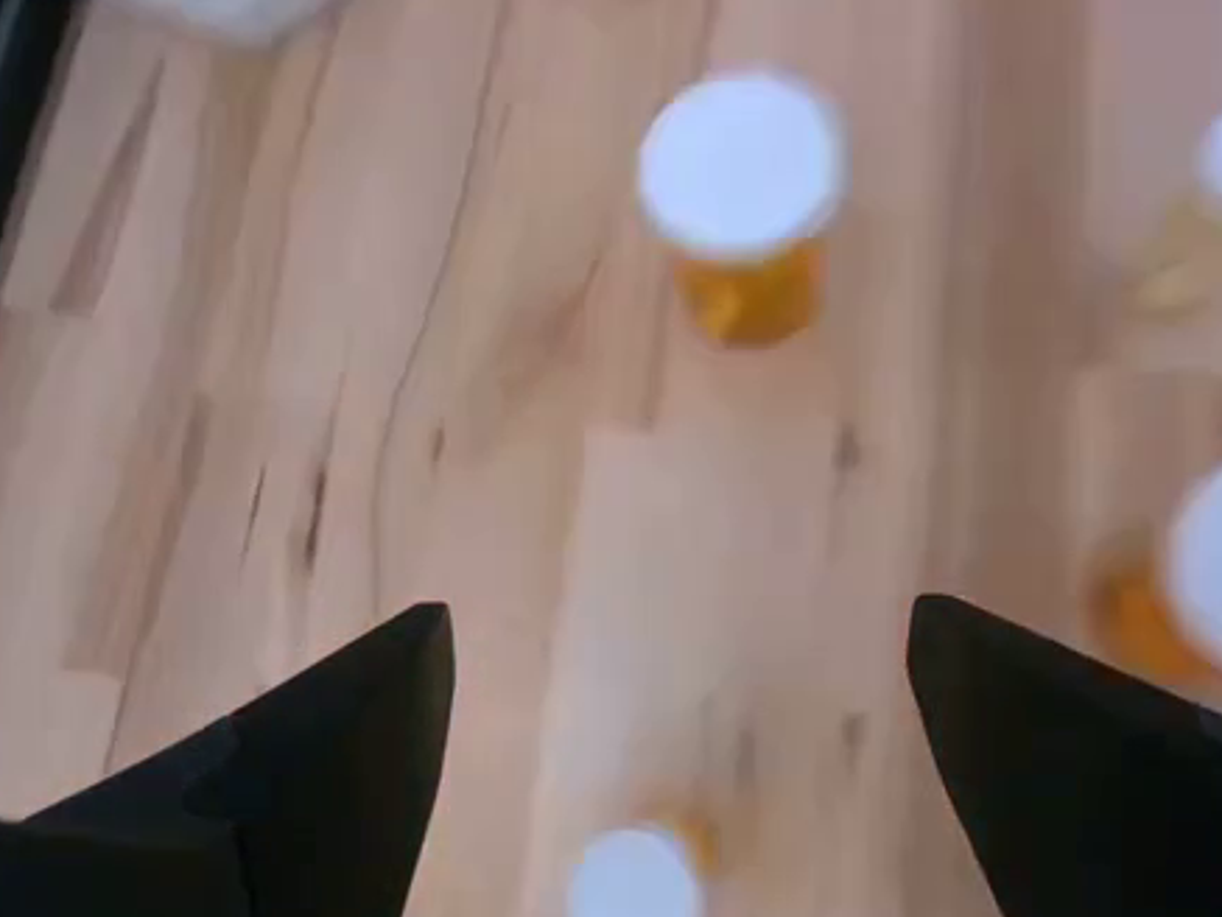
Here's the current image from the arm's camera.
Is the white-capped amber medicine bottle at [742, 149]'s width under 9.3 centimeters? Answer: Yes
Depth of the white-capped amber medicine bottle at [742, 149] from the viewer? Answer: 20.7 centimeters
